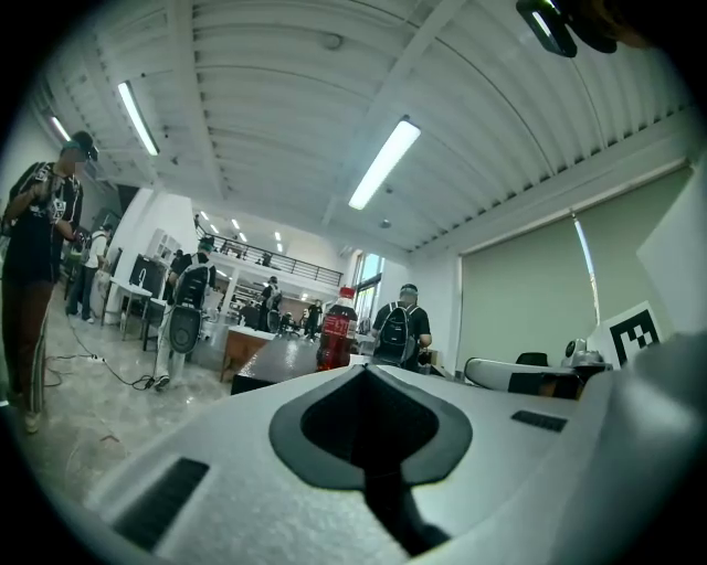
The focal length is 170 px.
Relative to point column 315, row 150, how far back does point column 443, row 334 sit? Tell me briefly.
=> Roughly 0.68 m.
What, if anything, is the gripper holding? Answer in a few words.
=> Nothing visible
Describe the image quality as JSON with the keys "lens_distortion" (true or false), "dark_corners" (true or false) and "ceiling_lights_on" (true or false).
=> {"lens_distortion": true, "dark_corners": true, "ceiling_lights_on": true}
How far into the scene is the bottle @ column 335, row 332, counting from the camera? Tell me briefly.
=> Depth: 0.27 m.
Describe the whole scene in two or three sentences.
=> A wide-angle view shows a large indoor workspace with a white ribbed ceiling, bright strip lights and a railed upper level in the background. Several people in dark tops and caps stand around, some wearing backpacks, with tables and cables on the shiny floor. In the middle, a bottle of dark drink with a red cap stands on a dark surface beyond the pale gripper body.
